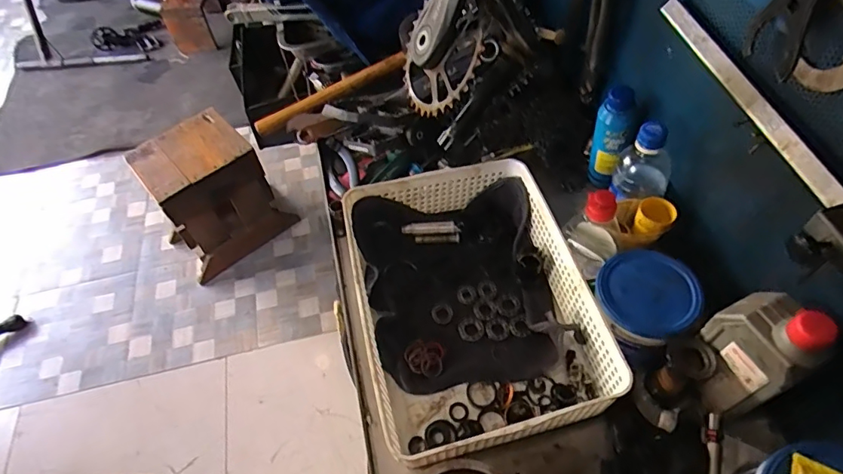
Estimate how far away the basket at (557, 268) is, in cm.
58.7
